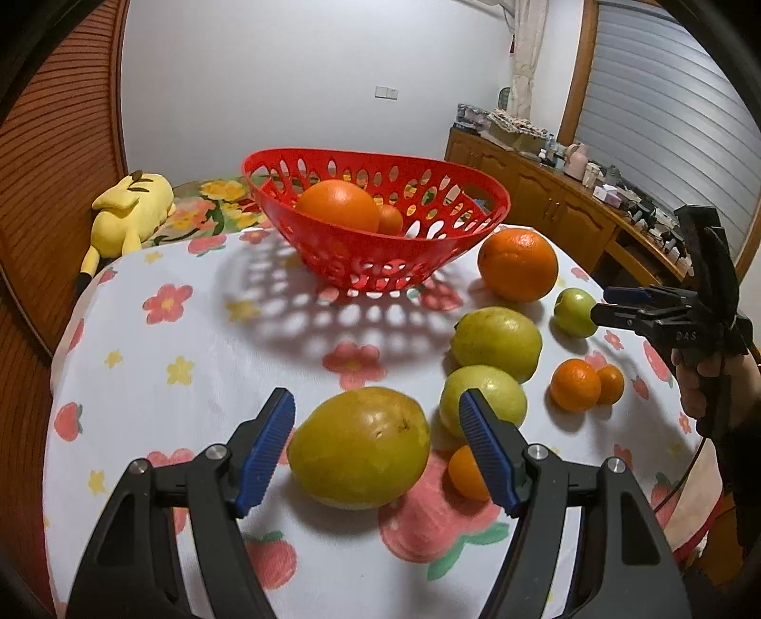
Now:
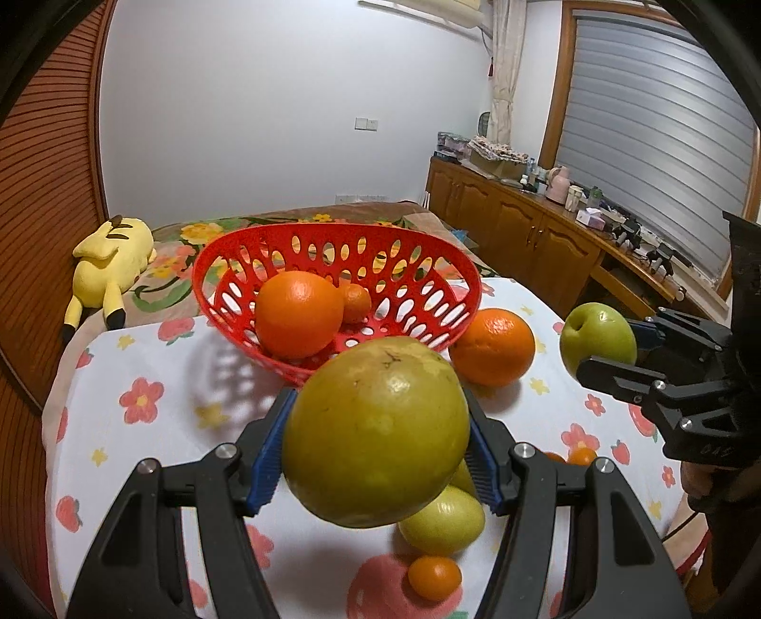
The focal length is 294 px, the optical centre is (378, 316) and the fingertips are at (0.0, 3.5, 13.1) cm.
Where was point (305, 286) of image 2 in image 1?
[345, 191]
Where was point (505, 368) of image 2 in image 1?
[530, 282]
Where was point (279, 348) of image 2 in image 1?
[320, 240]
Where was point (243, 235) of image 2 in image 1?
[282, 153]
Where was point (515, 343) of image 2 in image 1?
[541, 255]
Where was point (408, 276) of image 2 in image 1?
[438, 200]
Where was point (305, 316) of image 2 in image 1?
[344, 216]
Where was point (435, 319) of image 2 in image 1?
[464, 234]
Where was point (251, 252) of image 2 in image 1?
[289, 168]
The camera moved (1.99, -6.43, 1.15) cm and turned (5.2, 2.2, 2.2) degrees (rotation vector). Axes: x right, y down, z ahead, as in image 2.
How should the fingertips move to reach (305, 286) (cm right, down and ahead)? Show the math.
Same point in image 1: (345, 191)
Lens distortion: too large to triangulate
Depth by eye ≈ 24.9 cm
Right of the camera ≈ -6.4 cm
Down from the camera ≈ -2.6 cm
From the fingertips = (right, down, depth) − fingertips = (-6.4, -2.6, 24.9) − (0.0, 3.5, 13.1) = (-6.4, -6.1, 11.8) cm
If I closed now, would that point be between the fingertips? no
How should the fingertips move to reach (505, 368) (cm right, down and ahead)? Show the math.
Same point in image 1: (530, 282)
Lens distortion: too large to triangulate
Depth by eye ≈ 24.7 cm
Right of the camera ≈ 11.6 cm
Down from the camera ≈ 4.7 cm
From the fingertips = (right, down, depth) − fingertips = (11.6, 4.7, 24.7) − (0.0, 3.5, 13.1) = (11.6, 1.2, 11.6) cm
If I closed now, would that point be between the fingertips? no
